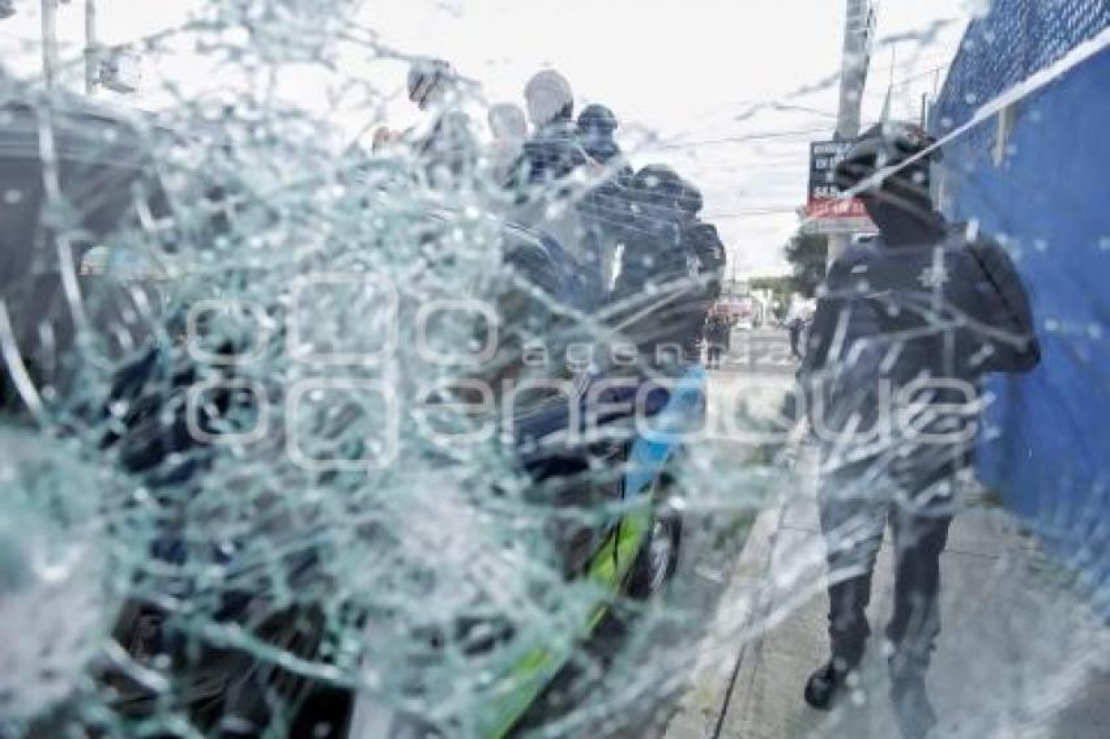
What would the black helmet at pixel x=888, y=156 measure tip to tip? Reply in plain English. Probably 0.31 m.
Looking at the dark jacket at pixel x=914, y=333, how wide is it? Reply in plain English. 0.62 m wide.
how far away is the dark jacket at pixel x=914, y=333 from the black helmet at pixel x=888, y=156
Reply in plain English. They're about 0.55 m apart.
